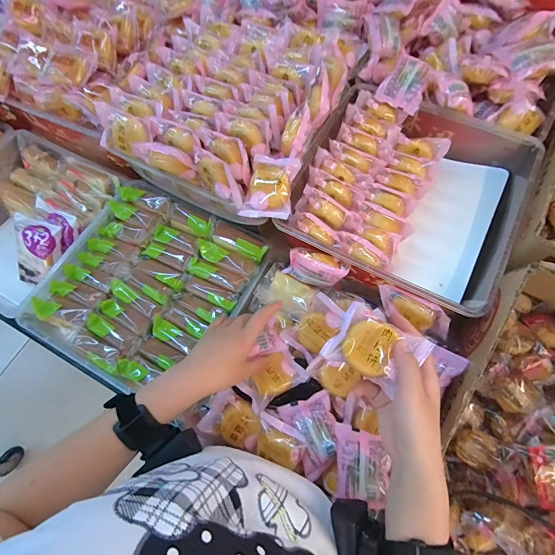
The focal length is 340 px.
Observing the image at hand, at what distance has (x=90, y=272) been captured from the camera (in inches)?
22.46

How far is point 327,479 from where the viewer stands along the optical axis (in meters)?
0.438

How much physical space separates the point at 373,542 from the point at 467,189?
1.595ft

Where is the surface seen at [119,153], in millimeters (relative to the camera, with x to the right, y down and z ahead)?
(-239, -187, 521)

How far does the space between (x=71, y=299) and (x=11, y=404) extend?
116.6 cm

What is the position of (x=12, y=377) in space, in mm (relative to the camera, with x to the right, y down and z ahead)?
(-1032, 391, 1343)

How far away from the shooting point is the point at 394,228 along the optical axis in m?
0.467

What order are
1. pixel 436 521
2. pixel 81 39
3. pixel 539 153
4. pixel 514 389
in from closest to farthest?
1. pixel 436 521
2. pixel 514 389
3. pixel 539 153
4. pixel 81 39

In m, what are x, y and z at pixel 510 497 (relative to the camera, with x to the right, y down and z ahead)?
(0.280, 0.264, 0.414)

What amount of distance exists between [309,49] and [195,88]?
0.183m

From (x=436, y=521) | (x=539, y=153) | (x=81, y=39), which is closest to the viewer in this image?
(x=436, y=521)

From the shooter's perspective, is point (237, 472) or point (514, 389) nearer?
point (237, 472)

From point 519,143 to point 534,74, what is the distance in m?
0.097

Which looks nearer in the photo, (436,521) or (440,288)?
(436,521)

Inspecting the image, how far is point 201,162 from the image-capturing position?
1.529 feet

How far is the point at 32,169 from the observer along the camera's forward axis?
66.8 cm

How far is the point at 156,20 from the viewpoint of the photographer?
575 millimetres

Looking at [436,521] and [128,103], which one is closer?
[436,521]

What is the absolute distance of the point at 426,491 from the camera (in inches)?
11.68

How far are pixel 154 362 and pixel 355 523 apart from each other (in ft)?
1.074

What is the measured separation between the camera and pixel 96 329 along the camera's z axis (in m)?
0.527

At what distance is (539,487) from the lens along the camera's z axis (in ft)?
1.310

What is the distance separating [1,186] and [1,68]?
21.2 cm
